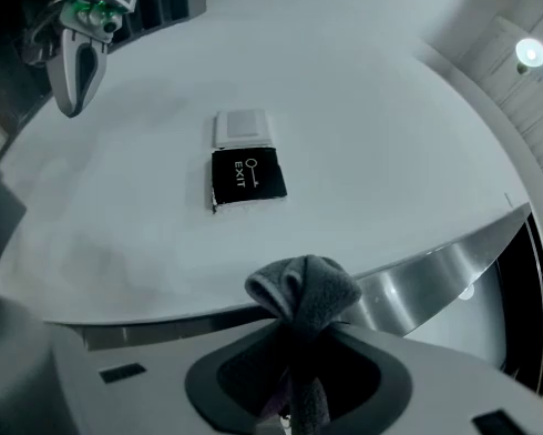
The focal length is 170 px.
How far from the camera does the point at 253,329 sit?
7.6 centimetres

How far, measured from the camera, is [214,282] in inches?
6.75

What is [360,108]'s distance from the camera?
0.318 meters

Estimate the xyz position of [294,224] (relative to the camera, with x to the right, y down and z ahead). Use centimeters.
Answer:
(2.7, 0.9, 20.1)

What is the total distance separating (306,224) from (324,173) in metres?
0.088

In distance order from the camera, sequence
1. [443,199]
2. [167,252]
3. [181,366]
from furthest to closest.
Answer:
[443,199] → [167,252] → [181,366]

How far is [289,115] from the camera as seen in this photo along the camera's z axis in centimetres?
28.3

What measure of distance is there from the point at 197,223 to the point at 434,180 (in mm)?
456

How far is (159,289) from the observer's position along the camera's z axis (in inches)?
6.51

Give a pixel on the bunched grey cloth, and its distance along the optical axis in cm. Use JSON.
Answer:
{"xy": [303, 287], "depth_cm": 9.2}

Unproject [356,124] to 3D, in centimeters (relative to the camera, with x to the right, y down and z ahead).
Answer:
(16.5, -19.4, 29.1)

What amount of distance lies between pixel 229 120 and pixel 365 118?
280mm

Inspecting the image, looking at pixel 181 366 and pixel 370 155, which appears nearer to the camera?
pixel 181 366

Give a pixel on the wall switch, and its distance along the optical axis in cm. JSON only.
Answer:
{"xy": [242, 127], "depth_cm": 25.8}

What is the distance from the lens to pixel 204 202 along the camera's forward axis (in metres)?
0.208

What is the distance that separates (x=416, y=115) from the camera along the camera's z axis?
0.350 metres

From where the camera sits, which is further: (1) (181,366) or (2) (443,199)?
(2) (443,199)

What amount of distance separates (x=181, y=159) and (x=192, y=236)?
12.3 cm

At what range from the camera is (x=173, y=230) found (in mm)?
193
